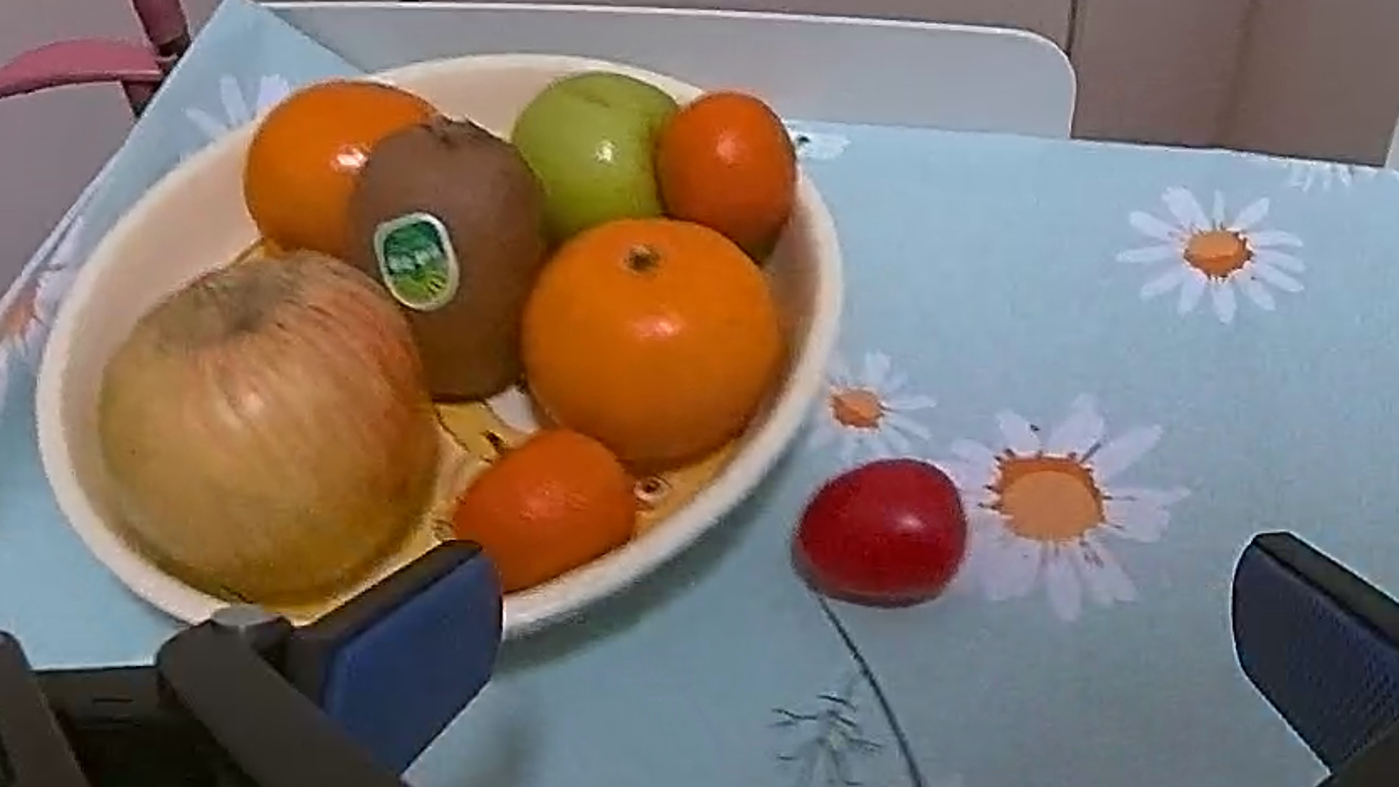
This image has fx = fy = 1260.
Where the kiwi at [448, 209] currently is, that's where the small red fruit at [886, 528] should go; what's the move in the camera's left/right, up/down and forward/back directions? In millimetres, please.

left: 97, up: 66, forward: 15

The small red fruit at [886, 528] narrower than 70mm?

Yes.

